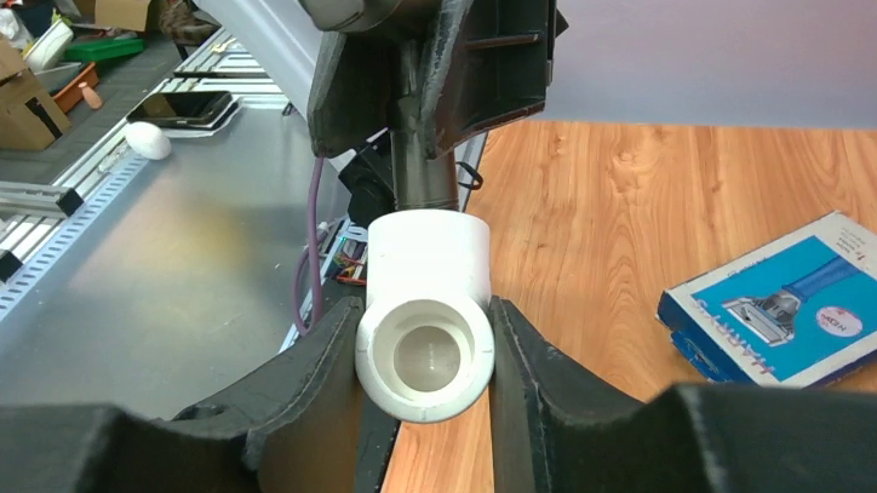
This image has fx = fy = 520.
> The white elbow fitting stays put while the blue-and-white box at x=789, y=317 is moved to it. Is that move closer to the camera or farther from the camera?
Closer.
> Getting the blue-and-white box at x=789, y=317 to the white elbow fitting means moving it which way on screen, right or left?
Left.
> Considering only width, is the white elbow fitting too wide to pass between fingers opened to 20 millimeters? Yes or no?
Yes.
